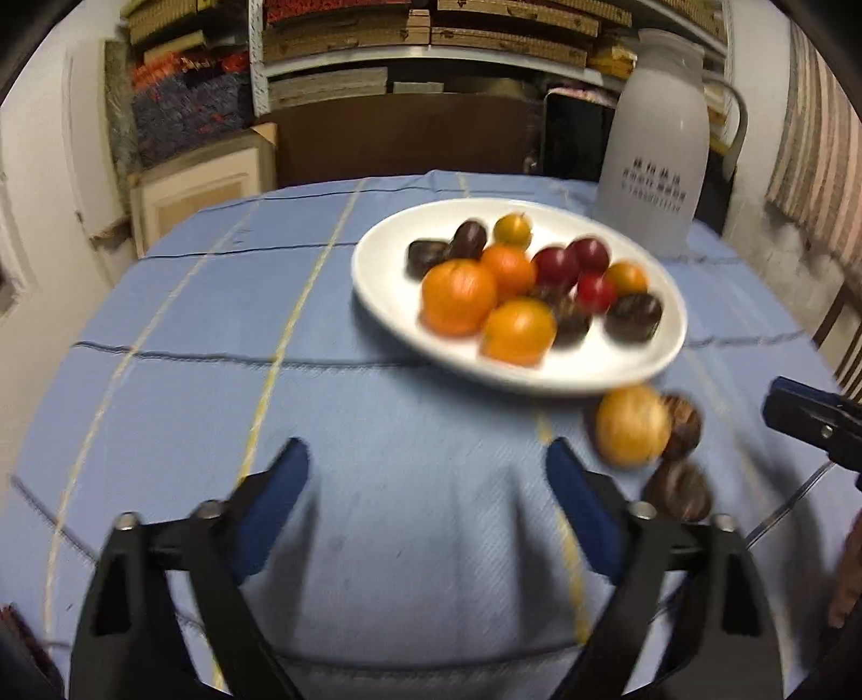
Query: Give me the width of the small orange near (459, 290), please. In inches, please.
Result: roughly 1.7 in
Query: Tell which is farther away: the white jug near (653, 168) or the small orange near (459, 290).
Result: The white jug is further away.
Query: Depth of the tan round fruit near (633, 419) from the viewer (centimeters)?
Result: Around 13.3 cm.
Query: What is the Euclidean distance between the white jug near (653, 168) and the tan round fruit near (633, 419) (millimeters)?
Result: Roughly 313 mm in a straight line.
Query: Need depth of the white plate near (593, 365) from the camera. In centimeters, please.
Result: That's 19.1 cm.
